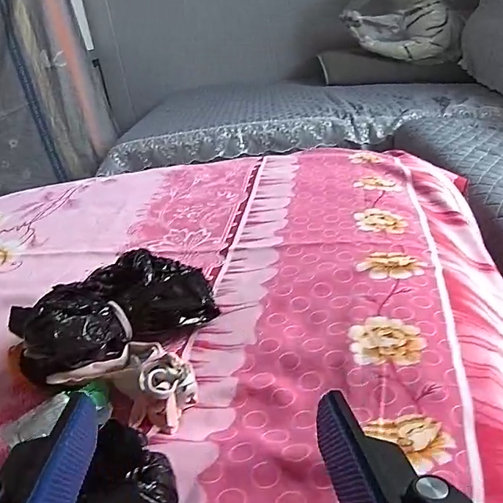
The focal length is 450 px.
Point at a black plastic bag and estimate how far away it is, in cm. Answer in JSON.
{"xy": [72, 327], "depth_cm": 26.5}
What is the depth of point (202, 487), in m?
0.211
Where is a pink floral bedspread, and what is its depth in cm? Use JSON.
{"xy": [353, 274], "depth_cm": 33.4}
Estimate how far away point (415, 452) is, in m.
0.194
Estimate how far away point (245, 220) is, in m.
0.455
